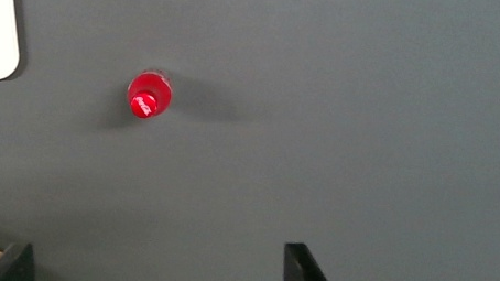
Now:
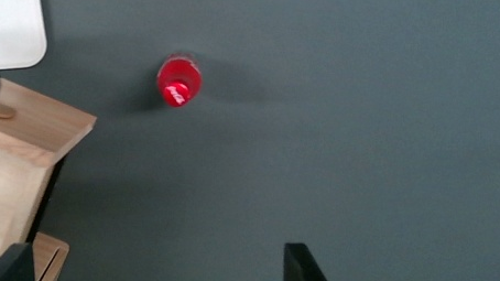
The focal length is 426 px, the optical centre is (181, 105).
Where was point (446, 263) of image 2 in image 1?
out of view
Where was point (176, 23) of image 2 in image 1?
[150, 40]
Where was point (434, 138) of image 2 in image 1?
[402, 161]
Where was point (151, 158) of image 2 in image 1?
[121, 175]
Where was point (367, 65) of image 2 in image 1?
[336, 87]
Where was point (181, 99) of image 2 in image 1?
[148, 110]
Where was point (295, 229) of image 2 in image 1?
[265, 252]
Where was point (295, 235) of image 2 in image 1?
[265, 258]
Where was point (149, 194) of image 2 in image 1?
[117, 212]
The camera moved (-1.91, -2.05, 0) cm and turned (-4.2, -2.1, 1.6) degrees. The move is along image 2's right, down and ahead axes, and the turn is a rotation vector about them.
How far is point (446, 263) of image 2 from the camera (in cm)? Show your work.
Same point in image 1: out of view, so can't triangulate
Estimated depth ≈ 68.4 cm
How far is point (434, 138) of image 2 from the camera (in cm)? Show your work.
Same point in image 1: (402, 161)
Lens distortion: small
Corrected for the turn = (402, 161) rotated by (4.2, 2.1, -1.6) degrees = (422, 124)
Disparity in y = 124 - 138 = -14 px
Pixels from centre = 124 - 105 = 19 px
Depth = (focal length · move down - pixels from centre · move ahead) / disparity = (426 · (-2.05) - 19 · 0) / (-14) = (-873.3 - 0) / (-14) = -873.3 / (-14) = 62.4 cm
